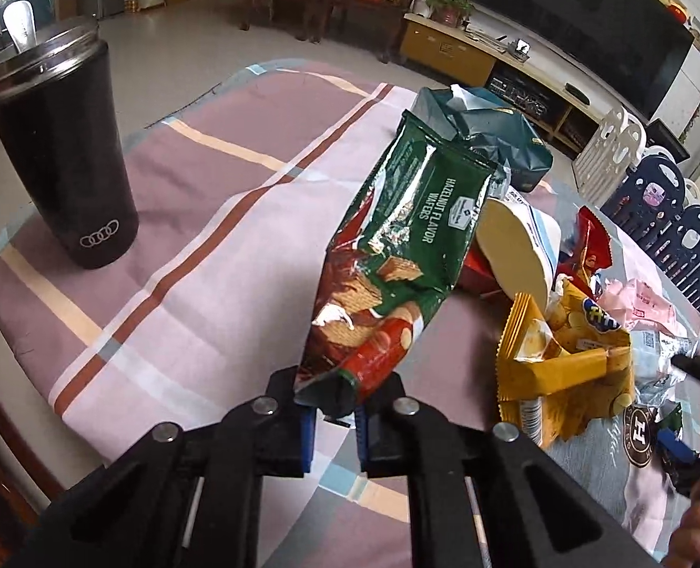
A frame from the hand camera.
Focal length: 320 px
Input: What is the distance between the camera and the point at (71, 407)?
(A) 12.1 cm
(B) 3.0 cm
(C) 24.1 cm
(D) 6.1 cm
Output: (A) 12.1 cm
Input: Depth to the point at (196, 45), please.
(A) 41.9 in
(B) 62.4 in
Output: (B) 62.4 in
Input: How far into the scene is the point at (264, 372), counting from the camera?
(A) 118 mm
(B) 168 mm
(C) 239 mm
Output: (B) 168 mm
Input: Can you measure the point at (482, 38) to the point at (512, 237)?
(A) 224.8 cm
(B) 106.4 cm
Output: (A) 224.8 cm
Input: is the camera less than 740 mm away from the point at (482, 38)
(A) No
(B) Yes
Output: (A) No
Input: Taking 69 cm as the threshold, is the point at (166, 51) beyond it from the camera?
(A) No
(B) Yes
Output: (B) Yes
